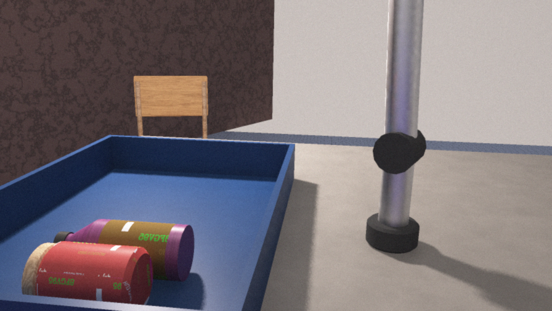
range to the jar @ <89, 273> (mm):
455
farther one between point <140, 232> and point <53, 230>:
point <53, 230>
which farther point <57, 290> or point <416, 139>:
point <416, 139>
farther object (point <511, 307> | point <111, 192>):
point <111, 192>
distance from the jar @ <89, 273> to point <57, 290> (mm):
36
